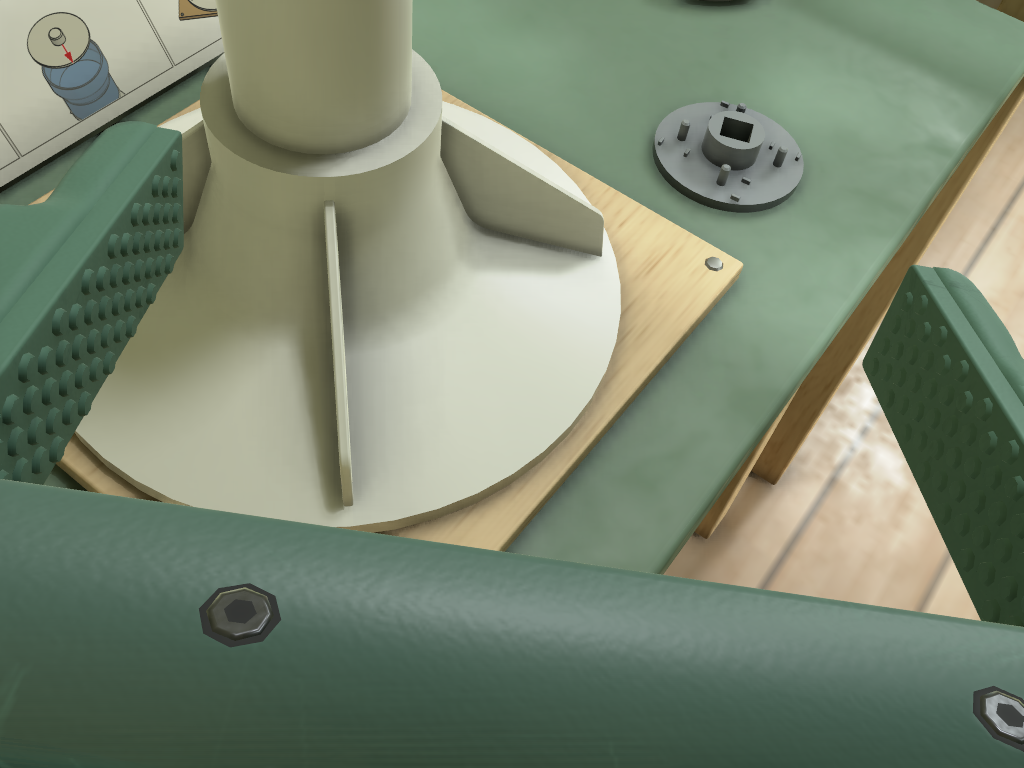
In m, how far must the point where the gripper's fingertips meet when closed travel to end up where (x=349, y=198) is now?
0.22

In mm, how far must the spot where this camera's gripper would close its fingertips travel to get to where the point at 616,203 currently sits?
370

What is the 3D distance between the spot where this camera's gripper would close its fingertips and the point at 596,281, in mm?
312

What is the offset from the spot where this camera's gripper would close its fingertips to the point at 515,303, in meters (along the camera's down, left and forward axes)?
(-0.016, 0.004, 0.279)

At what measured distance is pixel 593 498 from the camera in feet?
1.38

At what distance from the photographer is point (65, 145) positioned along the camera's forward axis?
0.51 m

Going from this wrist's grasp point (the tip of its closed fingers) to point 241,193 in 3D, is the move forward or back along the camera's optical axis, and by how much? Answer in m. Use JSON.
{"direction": "forward", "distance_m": 0.216}

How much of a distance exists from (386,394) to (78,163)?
27.2 centimetres

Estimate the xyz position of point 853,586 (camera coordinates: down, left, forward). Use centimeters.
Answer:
(24.7, -41.7, 118.6)

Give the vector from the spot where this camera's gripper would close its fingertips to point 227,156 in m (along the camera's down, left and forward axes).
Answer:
(-0.063, 0.110, 0.205)

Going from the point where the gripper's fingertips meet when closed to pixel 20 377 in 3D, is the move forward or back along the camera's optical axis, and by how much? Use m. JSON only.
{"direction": "back", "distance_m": 0.055}

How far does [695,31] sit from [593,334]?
28.8 cm

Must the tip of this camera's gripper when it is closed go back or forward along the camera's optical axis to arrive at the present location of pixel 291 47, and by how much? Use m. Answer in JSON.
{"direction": "forward", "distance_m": 0.167}

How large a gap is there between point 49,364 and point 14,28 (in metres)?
0.46

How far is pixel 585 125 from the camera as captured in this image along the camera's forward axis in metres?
0.56

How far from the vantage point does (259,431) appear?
1.267ft

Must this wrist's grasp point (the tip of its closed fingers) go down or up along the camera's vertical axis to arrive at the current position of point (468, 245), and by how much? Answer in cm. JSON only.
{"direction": "up", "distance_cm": 4.1}

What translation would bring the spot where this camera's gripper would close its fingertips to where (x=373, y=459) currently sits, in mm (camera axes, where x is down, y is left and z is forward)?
(50, 61, 237)

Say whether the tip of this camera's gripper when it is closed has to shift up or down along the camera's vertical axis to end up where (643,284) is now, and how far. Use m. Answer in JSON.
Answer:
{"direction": "up", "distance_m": 0.029}

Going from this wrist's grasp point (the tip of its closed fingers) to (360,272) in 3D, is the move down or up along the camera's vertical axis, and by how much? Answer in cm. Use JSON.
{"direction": "up", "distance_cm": 2.4}
